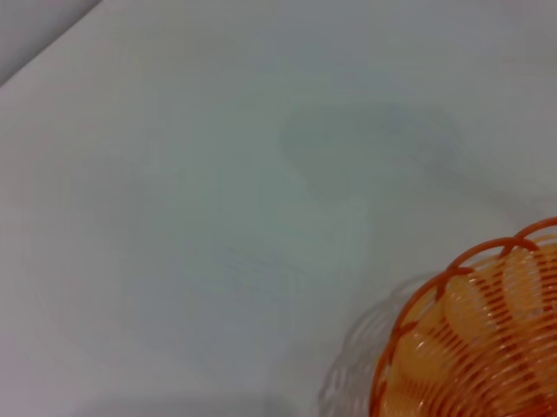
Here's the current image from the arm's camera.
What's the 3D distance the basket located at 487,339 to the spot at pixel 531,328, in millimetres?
I'd say 21 millimetres.

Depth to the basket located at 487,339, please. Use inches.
It's about 8.8 inches away.

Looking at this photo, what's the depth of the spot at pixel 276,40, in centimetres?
Approximately 34.4 centimetres.

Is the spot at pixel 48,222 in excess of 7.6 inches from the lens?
Yes

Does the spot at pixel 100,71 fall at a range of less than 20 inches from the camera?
Yes

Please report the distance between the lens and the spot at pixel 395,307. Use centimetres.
Depth: 25.2 centimetres.

